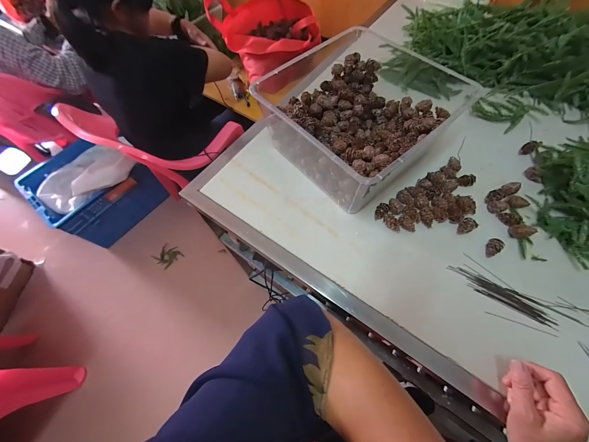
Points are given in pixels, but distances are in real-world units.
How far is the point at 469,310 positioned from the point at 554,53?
0.62 meters

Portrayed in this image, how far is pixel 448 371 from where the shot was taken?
1.158ft

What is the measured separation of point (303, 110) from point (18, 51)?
1282 mm

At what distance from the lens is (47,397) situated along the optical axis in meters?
0.93

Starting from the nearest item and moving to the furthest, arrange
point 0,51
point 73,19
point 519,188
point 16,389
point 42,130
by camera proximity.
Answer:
point 519,188 < point 73,19 < point 16,389 < point 0,51 < point 42,130

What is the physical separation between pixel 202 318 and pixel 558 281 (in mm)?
1211

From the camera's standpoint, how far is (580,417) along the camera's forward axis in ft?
0.89

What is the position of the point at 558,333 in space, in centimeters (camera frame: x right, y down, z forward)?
(39.2, 16.7, 36.8)

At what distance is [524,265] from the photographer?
0.42 m

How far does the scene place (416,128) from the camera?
471mm

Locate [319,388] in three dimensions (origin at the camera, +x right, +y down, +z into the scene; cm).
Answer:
(1.8, 12.5, 18.5)

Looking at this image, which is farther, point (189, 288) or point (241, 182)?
point (189, 288)

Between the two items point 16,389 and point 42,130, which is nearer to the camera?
point 16,389

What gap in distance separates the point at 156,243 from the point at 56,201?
1.497ft

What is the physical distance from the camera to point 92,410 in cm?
102.7

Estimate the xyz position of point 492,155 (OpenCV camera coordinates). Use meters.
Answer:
(0.424, -0.140, 0.529)

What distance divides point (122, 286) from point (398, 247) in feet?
4.32

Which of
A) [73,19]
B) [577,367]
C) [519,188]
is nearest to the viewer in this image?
[577,367]

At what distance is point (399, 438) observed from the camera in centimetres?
14.9

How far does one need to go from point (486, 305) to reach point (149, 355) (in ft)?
4.19

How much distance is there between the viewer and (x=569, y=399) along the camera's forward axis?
281mm

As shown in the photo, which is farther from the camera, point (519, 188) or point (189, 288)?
point (189, 288)

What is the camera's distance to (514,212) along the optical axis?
0.46m
